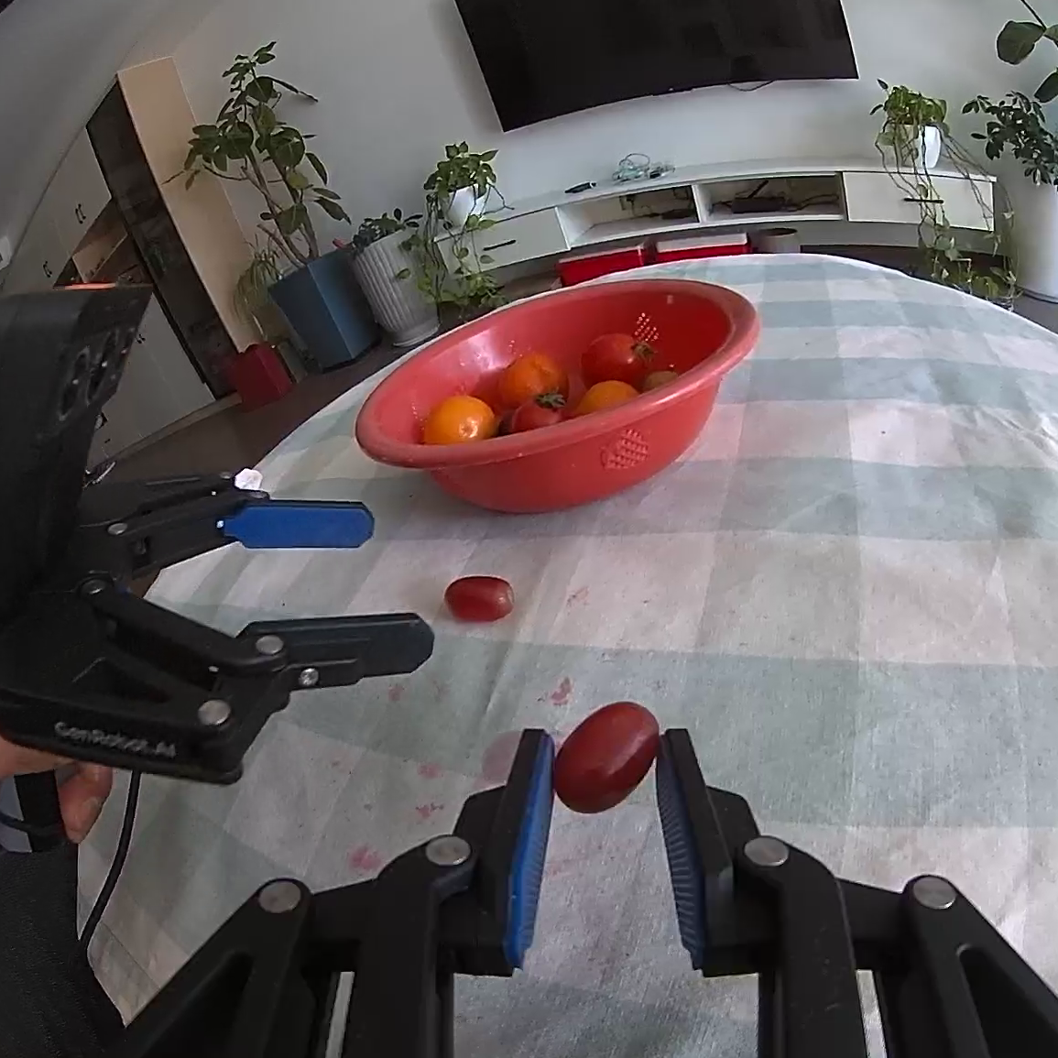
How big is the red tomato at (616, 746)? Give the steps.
Physical span ≈ 2.8 cm
Edges: (562, 801), (651, 712)
Span in pixels = √((651 - 562)² + (801 - 712)²) = 126 px
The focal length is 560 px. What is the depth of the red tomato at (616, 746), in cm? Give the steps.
Depth = focal length × physical span / span in pixels = 560 × 2.8 / 126 = 12.4 cm
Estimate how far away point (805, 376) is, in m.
0.28
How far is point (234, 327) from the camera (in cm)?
229.6
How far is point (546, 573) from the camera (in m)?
0.22
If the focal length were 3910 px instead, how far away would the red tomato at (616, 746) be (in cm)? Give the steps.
Depth = focal length × physical span / span in pixels = 3910 × 2.8 / 126 = 86.9 cm
